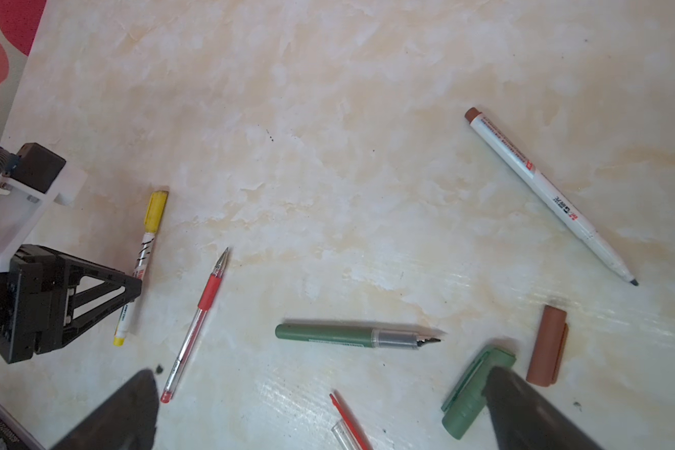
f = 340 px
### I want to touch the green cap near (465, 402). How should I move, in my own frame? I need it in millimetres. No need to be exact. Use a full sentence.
Your fingertips get to the green cap near (465, 402) if you move the hand 87 mm to the right, 110 mm down and 67 mm forward.

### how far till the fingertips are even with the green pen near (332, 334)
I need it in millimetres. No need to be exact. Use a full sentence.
For the fingertips to be even with the green pen near (332, 334), the arm must advance 116 mm.

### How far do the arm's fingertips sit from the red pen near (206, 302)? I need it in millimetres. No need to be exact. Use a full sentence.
The gap between the jaw tips and the red pen near (206, 302) is about 236 mm.

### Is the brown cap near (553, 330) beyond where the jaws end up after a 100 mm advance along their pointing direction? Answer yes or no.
no

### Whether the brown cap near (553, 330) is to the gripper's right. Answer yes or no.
yes

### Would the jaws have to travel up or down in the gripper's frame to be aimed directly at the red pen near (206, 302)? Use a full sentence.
In gripper coordinates, pointing straight at the red pen near (206, 302) requires the gripper to move down.

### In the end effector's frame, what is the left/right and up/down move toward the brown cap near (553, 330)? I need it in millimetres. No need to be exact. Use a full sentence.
Aligning the claw with the brown cap near (553, 330) in the gripper frame takes 133 mm to the right and 66 mm down.

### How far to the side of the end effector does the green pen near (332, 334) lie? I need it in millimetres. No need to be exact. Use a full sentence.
The lateral move that lines the hand up with the green pen near (332, 334) is 10 mm to the right.

